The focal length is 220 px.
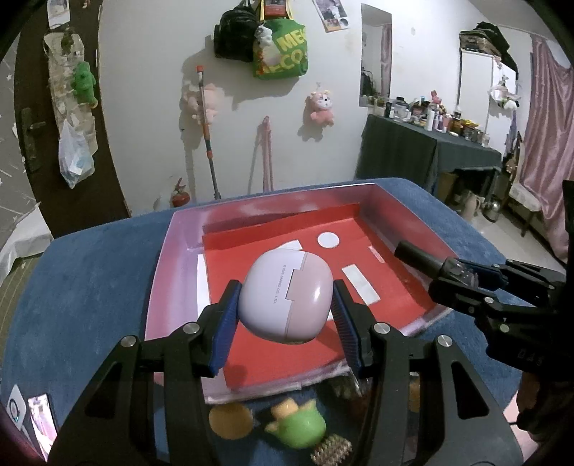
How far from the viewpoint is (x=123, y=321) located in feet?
0.68

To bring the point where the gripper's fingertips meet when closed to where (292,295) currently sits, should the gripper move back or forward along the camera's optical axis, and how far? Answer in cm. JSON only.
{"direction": "back", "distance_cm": 3.2}

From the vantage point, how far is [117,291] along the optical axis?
242mm

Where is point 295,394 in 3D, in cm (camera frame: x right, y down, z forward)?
(0.9, 15.0, 15.9)

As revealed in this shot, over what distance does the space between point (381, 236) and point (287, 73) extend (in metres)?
1.17

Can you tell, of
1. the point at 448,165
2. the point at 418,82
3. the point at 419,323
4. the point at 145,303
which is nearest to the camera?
the point at 419,323

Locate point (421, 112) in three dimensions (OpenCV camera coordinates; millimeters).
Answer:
(1063, -906, 1305)

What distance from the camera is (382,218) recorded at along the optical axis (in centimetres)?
33.5

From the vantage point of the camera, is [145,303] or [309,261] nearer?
[309,261]

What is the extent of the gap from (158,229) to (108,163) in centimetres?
119.6

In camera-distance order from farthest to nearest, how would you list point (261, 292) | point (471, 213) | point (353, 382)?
point (471, 213)
point (353, 382)
point (261, 292)

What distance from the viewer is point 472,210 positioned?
154.8 cm

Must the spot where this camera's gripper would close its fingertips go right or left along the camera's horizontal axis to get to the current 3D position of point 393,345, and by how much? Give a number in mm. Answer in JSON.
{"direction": "right", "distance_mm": 39}

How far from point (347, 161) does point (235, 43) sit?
1.19 meters

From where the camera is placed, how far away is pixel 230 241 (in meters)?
0.31

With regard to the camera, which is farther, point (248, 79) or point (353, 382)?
point (248, 79)

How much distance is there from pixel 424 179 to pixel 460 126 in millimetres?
860

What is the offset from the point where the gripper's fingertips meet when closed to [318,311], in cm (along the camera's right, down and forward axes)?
(1.6, 0.4, -3.3)

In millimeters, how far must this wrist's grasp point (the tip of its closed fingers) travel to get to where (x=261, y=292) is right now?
32

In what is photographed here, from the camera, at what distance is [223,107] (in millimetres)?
1175

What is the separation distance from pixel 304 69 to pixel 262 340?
1.35 metres

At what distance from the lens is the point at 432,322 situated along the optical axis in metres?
0.17

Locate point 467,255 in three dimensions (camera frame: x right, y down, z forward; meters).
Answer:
(0.320, 0.047, 0.289)

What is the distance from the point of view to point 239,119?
1248mm

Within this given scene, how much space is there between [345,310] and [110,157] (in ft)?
5.23

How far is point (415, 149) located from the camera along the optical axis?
1091 millimetres

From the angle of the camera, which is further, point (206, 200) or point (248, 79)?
point (206, 200)
